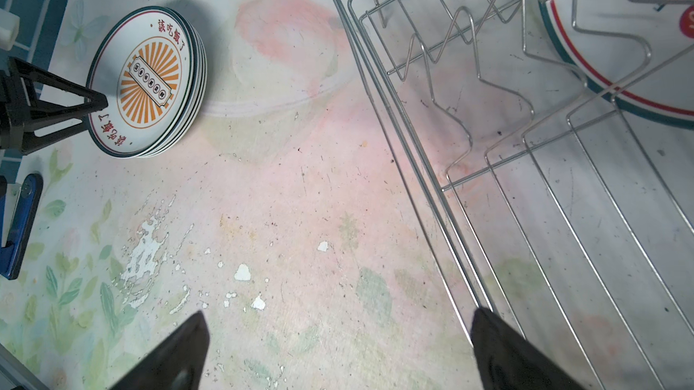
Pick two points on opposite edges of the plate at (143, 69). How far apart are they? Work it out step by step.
Real size ≈ 17.9 cm
Edges: (124, 157), (156, 6)
Apparent size = sqrt((156 - 124)^2 + (157 - 6)^2) = 154 px
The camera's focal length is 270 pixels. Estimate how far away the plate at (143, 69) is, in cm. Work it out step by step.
Distance from the camera = focal length * real size / apparent size = 270 * 17.9 / 154 = 31.4 cm
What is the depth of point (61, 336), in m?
0.38
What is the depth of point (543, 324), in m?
0.21
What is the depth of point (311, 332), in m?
0.27
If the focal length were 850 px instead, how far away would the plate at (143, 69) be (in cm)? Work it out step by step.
Distance from the camera = focal length * real size / apparent size = 850 * 17.9 / 154 = 98.8 cm
